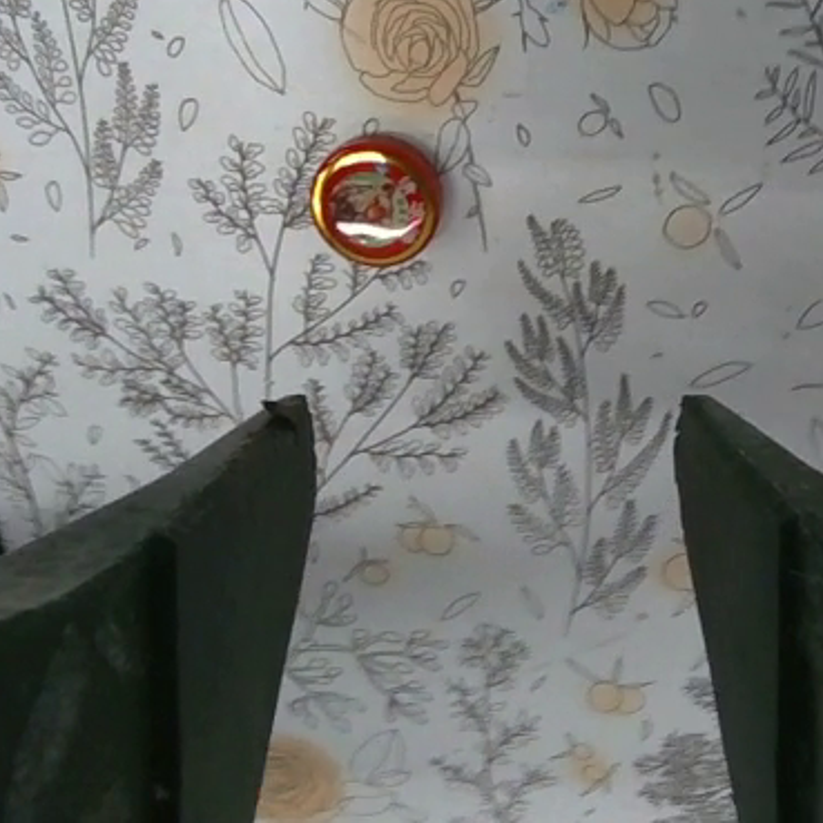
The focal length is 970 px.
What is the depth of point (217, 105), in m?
0.190
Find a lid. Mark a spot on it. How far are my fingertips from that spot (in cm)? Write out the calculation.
Where the fingertips would meet: pixel (492, 417), depth ≈ 14.9 cm
Lid: pixel (380, 181), depth ≈ 18.5 cm
Ahead = object depth - fingertip depth = 18.5 - 14.9 = 3.6 cm
Right of the fingertips ≈ -2.2 cm
Down from the fingertips ≈ -4.1 cm
Distance = sqrt(ahead^2 + right^2 + down^2) = sqrt(3.6^2 + (-2.2)^2 + (-4.1)^2) = 5.9 cm
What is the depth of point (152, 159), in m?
0.197
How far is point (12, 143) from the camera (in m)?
0.198
